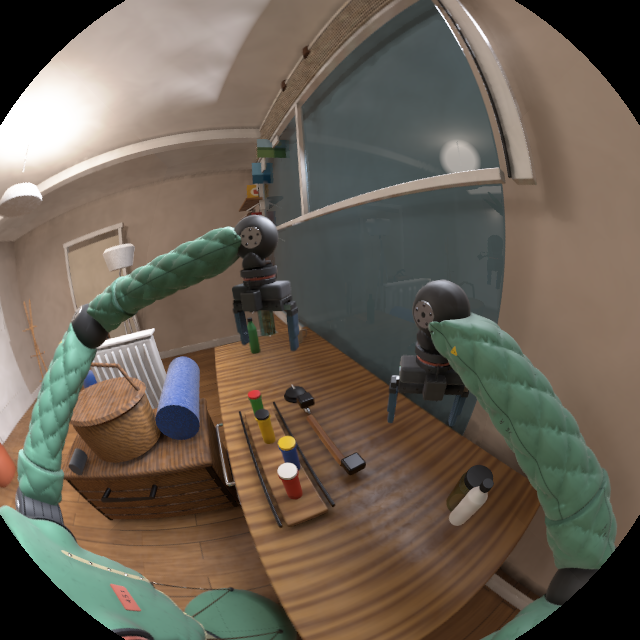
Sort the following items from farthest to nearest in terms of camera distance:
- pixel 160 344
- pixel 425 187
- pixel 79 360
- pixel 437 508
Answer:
pixel 160 344
pixel 425 187
pixel 437 508
pixel 79 360

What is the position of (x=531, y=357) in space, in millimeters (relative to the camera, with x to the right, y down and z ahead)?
(662, 117, 479)

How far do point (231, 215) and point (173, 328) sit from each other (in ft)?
7.090

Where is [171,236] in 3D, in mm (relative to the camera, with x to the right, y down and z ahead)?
(-2402, -1350, 2928)

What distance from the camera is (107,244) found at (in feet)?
7.458

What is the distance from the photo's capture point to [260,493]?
1.705 feet

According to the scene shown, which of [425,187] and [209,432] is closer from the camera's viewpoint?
[425,187]

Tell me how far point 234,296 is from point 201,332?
12.145 feet

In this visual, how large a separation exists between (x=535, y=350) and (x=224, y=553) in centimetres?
179.5

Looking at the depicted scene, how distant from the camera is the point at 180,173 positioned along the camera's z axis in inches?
100.62

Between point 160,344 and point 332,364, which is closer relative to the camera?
point 332,364

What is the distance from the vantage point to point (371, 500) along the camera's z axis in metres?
0.482

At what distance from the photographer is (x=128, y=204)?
7.836ft

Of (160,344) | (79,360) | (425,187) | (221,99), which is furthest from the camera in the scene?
(160,344)

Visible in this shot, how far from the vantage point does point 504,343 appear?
0.654 feet

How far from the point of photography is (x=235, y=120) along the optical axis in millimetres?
1577

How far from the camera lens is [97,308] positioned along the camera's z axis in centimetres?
33.4

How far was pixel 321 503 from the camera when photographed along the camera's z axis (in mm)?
464

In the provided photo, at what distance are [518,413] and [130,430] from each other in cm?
140.6

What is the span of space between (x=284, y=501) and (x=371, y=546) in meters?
0.265

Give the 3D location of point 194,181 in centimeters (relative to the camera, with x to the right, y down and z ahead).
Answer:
(-206.3, -227.7, 281.9)

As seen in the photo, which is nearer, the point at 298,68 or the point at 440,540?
the point at 440,540

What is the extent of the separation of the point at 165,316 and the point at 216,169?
2595mm
